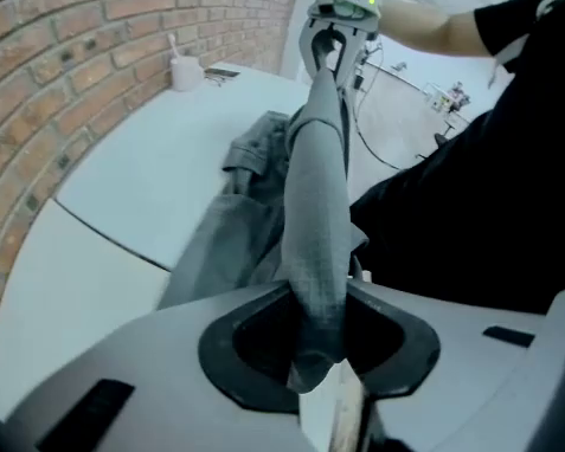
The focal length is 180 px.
Which has the larger distance to the camera, the spot at (x=222, y=65) or the spot at (x=385, y=117)?

The spot at (x=385, y=117), it's more distant.

Which is the closer of the two, the spot at (x=454, y=108) or the spot at (x=274, y=52)?

Should be the spot at (x=274, y=52).

From where the camera is, is the spot at (x=263, y=45) the more distant one compared to the spot at (x=397, y=120)?

no

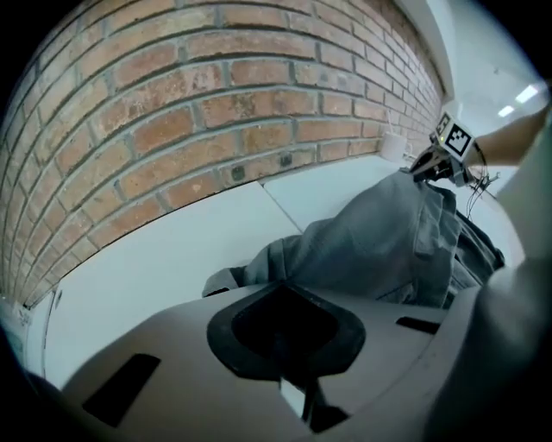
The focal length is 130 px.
Which has the larger distance to the camera, the spot at (x=294, y=140) or the spot at (x=194, y=250)?

The spot at (x=294, y=140), it's more distant.

From where the camera is, is the spot at (x=298, y=225) the more distant one compared to the spot at (x=260, y=138)?

no

